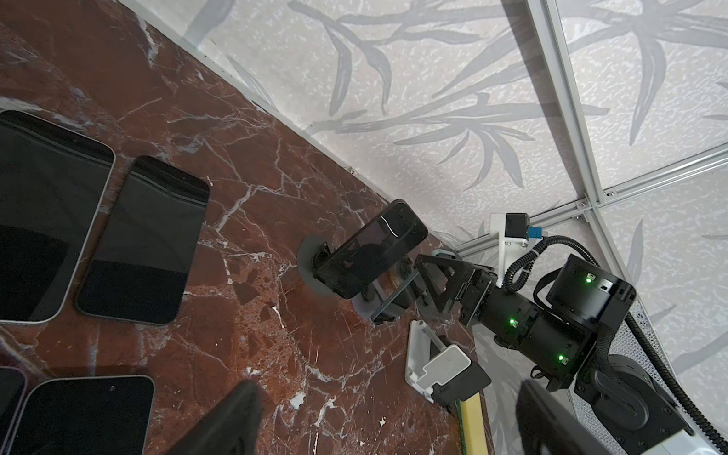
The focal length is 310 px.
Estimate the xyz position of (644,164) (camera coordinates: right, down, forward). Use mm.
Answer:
(654, -137, 664)

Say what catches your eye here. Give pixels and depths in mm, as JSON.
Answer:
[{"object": "yellow sponge", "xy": [474, 429], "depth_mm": 606}]

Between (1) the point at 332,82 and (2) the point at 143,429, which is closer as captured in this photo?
(2) the point at 143,429

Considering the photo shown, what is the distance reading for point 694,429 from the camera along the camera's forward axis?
0.256 m

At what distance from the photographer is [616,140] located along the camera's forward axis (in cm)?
60.4

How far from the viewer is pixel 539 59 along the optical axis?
1.528 feet

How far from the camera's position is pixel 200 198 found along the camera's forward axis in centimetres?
35.0

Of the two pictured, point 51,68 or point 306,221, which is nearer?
point 51,68

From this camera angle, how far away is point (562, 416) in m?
0.072

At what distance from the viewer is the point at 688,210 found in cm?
63.0

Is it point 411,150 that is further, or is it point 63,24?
point 411,150

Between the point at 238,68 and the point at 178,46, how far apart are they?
0.276 ft

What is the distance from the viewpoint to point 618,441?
0.277 metres

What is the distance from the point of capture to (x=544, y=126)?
57.9 cm

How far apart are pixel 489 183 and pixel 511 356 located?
42.2 centimetres

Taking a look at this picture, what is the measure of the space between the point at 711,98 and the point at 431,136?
0.524 metres

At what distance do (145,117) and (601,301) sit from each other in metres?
0.510

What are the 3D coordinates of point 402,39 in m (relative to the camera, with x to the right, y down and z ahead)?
(0.058, -0.257, 0.443)
